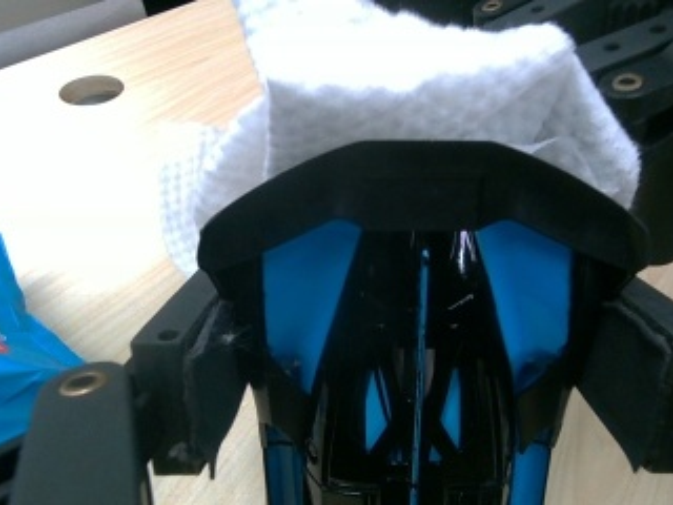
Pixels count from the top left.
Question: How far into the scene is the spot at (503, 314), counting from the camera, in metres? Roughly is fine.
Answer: It's 0.07 metres away.

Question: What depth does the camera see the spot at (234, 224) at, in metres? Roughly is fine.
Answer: Somewhere near 0.07 metres.

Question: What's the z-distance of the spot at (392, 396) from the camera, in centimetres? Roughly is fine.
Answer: Approximately 8 centimetres.

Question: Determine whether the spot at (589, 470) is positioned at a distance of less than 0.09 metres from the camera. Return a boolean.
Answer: false

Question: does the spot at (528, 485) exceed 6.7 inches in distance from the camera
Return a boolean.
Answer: false

